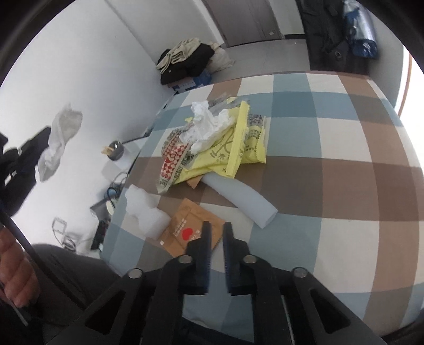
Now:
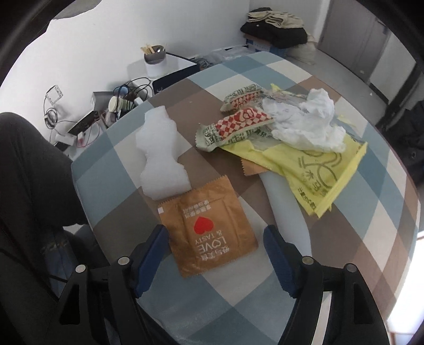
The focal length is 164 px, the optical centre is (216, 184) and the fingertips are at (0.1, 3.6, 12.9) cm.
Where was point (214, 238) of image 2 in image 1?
[196, 236]
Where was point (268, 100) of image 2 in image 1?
[182, 134]
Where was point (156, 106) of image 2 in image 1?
[128, 187]
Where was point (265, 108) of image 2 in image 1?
[183, 140]
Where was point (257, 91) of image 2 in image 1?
[177, 133]
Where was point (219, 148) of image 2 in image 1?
[173, 184]
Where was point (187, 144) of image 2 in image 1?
[157, 196]
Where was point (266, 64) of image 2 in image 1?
[180, 105]
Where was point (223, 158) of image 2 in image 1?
[179, 188]
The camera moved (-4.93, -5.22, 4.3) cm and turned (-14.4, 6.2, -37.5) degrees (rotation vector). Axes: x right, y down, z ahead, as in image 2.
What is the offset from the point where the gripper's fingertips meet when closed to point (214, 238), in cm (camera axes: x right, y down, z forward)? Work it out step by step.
Same point in image 1: (196, 236)
Lens distortion: small
Corrected for the turn = (196, 236) rotated by (14.4, -6.2, 37.5) degrees = (165, 169)
Shift in y = 169 - 238 = -69 px
Pixels from centre = 169 - 184 = -15 px
Depth = (focal length × move down - pixels from centre × move ahead) / shift = (164 × (-5.22) - (-15) × 4.3) / (-69) = (-856.08 - (-64.5)) / (-69) = -791.58 / (-69) = 11.5 cm
Right of the camera = (x - centre x) × depth / focal length = (214 - 216) × 11.5 / 164 = -0.1 cm
Down from the camera = (y - centre y) × depth / focal length = (238 - 184) × 11.5 / 164 = 3.8 cm
From the fingertips = (right, down, depth) - fingertips = (-0.1, 3.8, 11.5) - (0.1, 3.6, 12.9) = (-0.2, 0.2, -1.4) cm
Between the fingers? yes
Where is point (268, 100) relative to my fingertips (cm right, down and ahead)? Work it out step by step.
Same point in image 1: (182, 134)
Lens distortion: too large to triangulate
Depth by eye ≈ 13.9 cm
Right of the camera ≈ 5.1 cm
Down from the camera ≈ -8.1 cm
From the fingertips = (right, down, depth) - fingertips = (5.1, -8.1, 13.9) - (0.1, 3.6, 12.9) = (5.0, -11.7, 1.0) cm
Between the fingers? no
